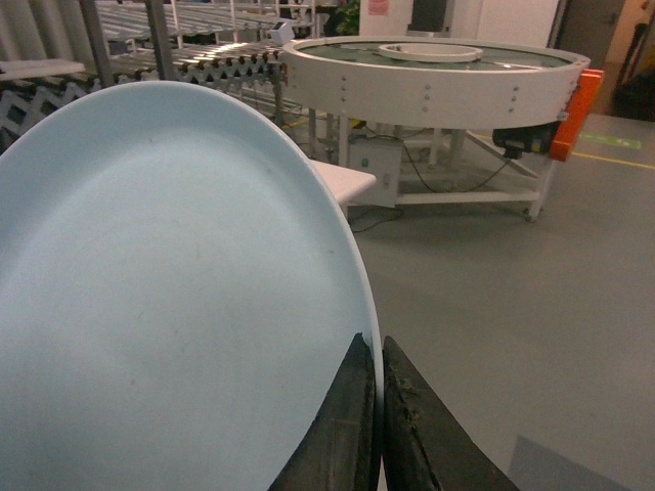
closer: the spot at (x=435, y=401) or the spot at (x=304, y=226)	spot at (x=435, y=401)
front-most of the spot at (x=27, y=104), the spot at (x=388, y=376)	spot at (x=388, y=376)
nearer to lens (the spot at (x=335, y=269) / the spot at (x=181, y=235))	spot at (x=335, y=269)
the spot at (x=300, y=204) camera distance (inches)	4.7
